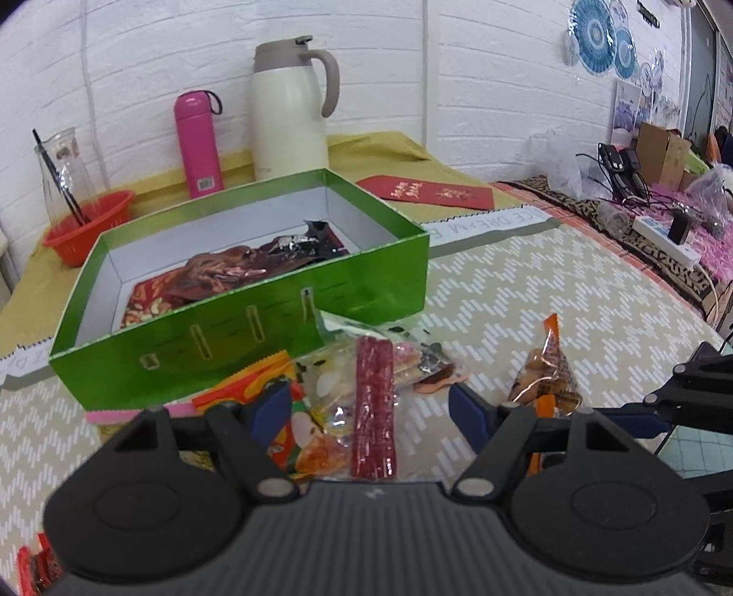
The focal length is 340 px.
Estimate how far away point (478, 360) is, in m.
0.23
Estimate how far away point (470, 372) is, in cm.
22.7
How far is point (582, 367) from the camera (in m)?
0.22
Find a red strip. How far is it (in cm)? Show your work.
Location: (373, 404)
Opposite edges: (354, 408), (394, 408)
Span in the image = 394 - 354 = 40 px
Actual span ~ 1.9 cm
Depth = focal length * actual span / span in the image = 340 * 1.9 / 40 = 16.1 cm
